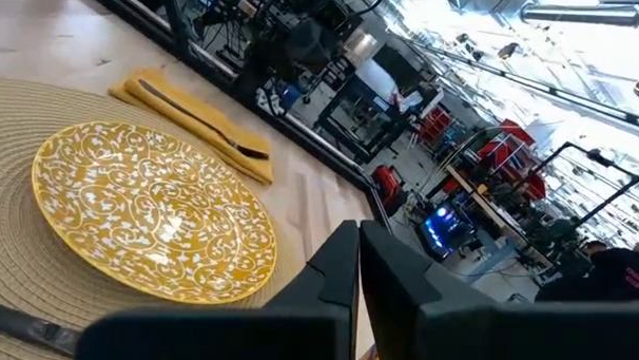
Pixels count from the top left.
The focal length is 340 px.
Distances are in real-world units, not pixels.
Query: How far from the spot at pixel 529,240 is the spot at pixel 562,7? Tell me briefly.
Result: 2.48 metres or so.
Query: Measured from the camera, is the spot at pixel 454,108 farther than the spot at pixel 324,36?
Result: yes
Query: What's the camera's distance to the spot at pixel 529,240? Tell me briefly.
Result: The spot at pixel 529,240 sits about 3.23 metres away.
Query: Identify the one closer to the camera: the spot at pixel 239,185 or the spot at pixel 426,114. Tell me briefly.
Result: The spot at pixel 239,185 is in front.
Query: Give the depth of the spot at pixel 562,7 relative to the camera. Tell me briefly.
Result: 3.58 metres or so.
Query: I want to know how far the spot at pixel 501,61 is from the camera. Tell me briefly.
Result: I'd say 4.09 metres.
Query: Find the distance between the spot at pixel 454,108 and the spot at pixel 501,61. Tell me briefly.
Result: Just about 0.85 metres.
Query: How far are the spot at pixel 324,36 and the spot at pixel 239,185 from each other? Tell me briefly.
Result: Approximately 0.28 metres.
